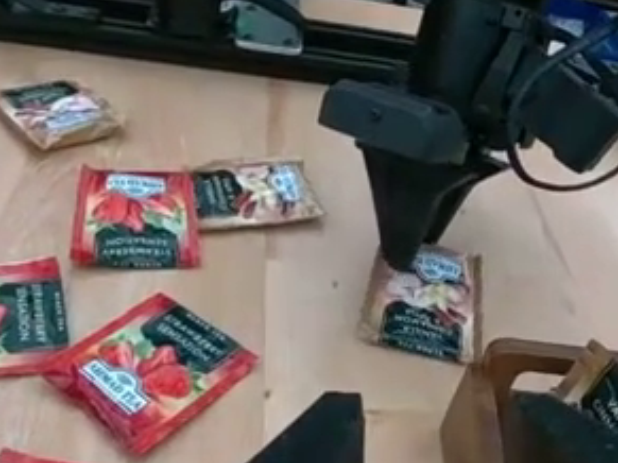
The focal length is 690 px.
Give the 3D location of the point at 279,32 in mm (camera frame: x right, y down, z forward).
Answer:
(-21, -149, 536)

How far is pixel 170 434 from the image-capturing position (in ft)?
0.941

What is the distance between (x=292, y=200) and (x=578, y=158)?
168 mm

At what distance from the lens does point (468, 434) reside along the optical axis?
266 millimetres

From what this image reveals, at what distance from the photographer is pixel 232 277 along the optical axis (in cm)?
36.6

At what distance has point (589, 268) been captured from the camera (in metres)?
0.417

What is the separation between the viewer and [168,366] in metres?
0.310

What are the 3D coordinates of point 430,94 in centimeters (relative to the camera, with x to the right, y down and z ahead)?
(5.8, -6.5, 33.0)

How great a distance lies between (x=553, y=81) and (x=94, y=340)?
243mm

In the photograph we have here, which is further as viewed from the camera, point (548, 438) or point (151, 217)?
point (151, 217)

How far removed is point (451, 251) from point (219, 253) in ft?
0.433

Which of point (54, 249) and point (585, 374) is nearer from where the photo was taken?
point (585, 374)

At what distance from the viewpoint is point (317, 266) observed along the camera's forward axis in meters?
0.383

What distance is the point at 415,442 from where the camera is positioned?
0.984ft

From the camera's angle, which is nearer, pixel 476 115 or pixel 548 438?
pixel 548 438

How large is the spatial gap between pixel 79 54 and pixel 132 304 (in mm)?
257

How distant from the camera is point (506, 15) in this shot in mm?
314

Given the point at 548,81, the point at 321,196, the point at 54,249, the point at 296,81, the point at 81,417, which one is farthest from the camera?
the point at 296,81

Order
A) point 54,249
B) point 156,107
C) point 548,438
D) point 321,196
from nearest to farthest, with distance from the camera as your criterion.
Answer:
point 548,438
point 54,249
point 321,196
point 156,107

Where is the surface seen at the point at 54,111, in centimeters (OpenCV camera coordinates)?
(-15.7, -7.4, 44.9)

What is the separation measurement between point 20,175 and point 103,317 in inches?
4.81

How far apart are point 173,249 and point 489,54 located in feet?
0.620

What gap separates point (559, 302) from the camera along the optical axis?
1.271 ft
